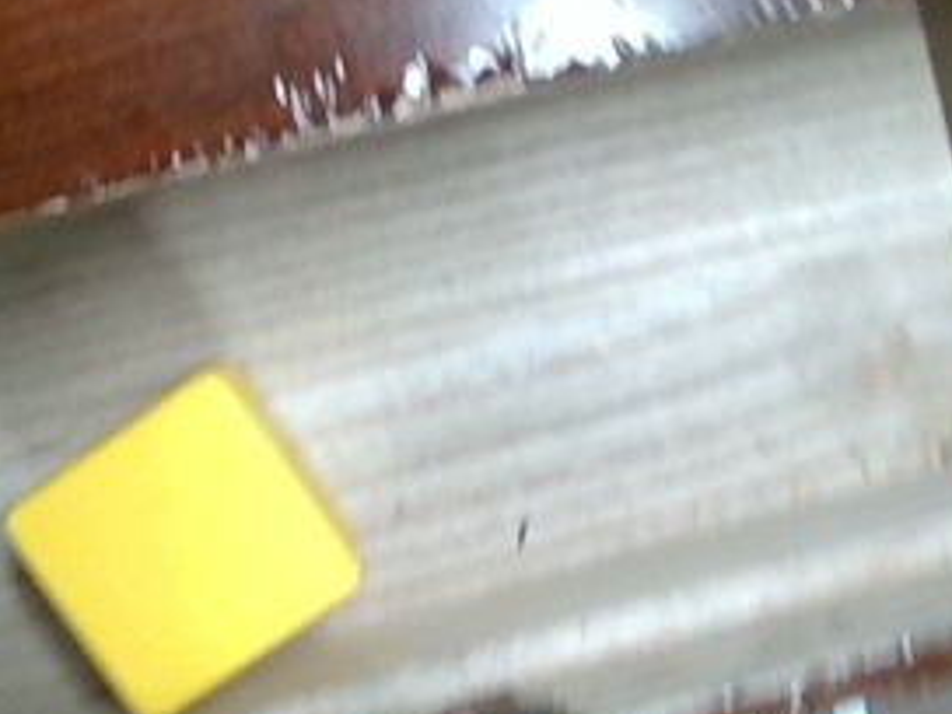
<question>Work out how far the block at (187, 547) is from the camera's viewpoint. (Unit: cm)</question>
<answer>I'd estimate 24.7 cm.</answer>
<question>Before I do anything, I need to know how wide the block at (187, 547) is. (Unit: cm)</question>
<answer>The block at (187, 547): about 5.1 cm.</answer>
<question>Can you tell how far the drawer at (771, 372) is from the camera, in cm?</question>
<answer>I'd estimate 30.3 cm.</answer>
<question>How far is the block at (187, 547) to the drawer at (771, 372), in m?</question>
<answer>Around 0.138 m, point to point.</answer>
